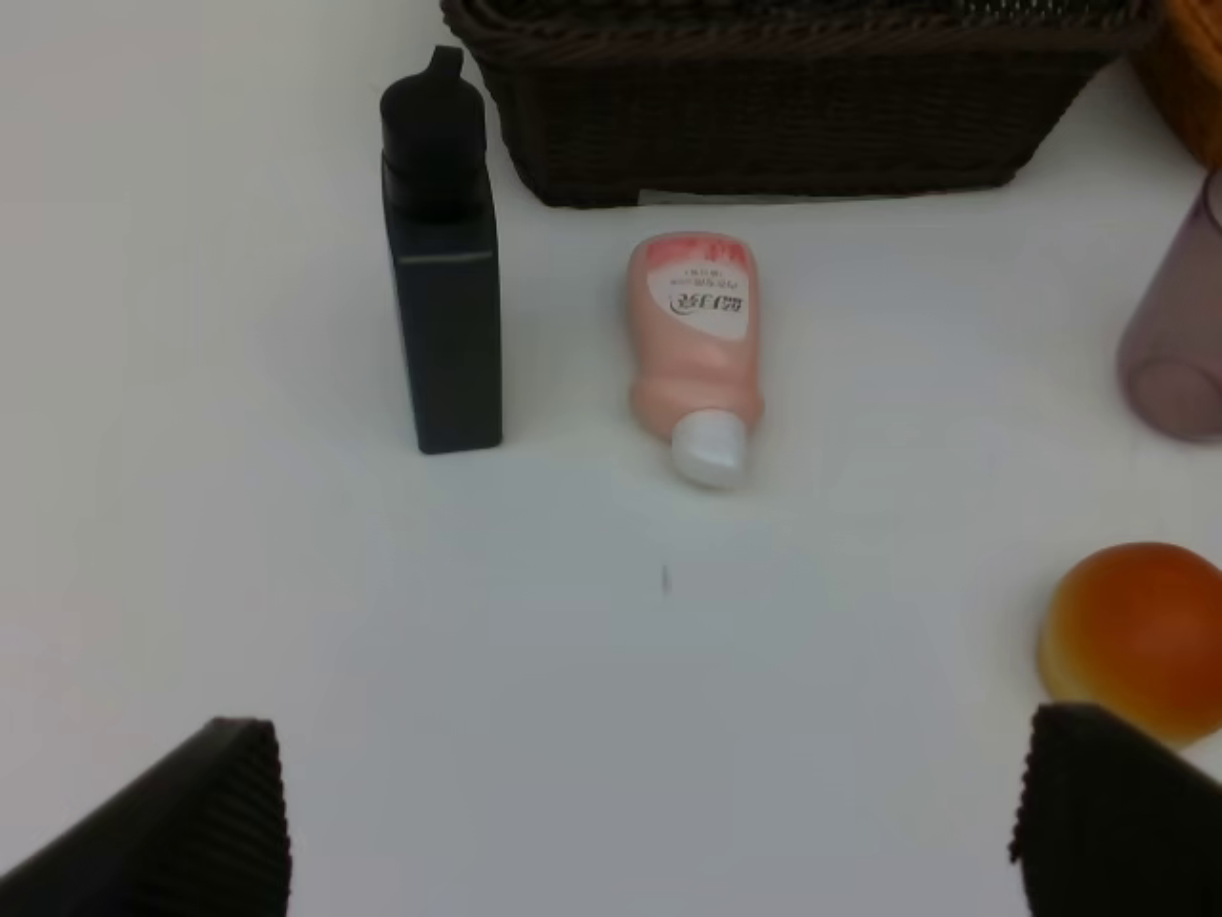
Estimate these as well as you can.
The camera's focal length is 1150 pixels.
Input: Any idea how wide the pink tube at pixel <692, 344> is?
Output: About 0.05 metres.
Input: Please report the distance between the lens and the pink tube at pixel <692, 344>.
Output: About 0.45 metres.
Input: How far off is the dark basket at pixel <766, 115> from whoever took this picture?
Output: About 0.49 metres.
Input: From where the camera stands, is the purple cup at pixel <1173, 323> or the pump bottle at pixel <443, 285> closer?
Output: The pump bottle.
